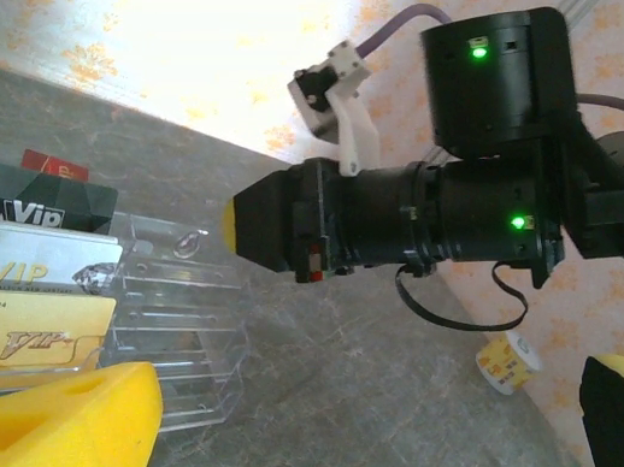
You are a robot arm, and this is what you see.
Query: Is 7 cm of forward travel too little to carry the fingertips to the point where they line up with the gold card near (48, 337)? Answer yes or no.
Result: yes
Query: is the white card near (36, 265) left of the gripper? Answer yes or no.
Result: yes
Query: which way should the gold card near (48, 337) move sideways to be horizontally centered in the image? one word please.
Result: right
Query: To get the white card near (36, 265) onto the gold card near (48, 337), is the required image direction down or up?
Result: down
